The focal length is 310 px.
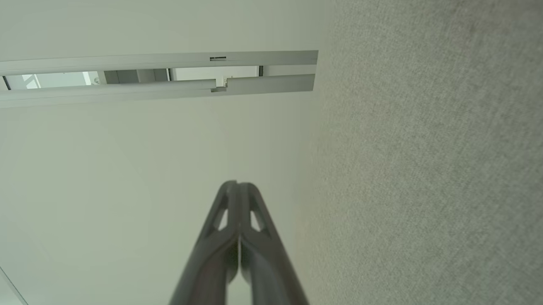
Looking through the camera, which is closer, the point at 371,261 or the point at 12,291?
the point at 371,261

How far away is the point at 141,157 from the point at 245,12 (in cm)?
43.2

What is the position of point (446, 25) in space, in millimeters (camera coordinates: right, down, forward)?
(93, -68, 181)

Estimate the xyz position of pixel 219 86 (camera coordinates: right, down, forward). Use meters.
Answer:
(-0.120, -0.152, 0.722)

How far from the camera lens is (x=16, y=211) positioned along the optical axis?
788 millimetres

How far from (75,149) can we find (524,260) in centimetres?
84.2

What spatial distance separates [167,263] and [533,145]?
1036 mm

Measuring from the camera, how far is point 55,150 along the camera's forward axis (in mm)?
721

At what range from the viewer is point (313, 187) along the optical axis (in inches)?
16.13

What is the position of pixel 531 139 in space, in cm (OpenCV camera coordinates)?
(10.6, -0.5, 14.0)

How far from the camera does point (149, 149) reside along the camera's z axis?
2.523 feet

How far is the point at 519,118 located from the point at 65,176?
35.59 inches

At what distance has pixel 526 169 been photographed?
14.2 centimetres

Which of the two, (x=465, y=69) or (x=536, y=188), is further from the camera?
(x=465, y=69)

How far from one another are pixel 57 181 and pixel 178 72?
0.45m

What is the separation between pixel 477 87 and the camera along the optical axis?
0.536 feet

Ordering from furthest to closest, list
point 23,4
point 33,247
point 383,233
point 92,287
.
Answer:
point 92,287, point 33,247, point 23,4, point 383,233

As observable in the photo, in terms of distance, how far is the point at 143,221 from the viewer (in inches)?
34.92

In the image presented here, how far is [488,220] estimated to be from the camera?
0.528 feet

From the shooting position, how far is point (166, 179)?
32.51 inches

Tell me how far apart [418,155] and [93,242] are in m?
0.98

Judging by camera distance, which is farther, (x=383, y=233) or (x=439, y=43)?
(x=383, y=233)

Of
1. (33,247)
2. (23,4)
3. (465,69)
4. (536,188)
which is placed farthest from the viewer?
(33,247)
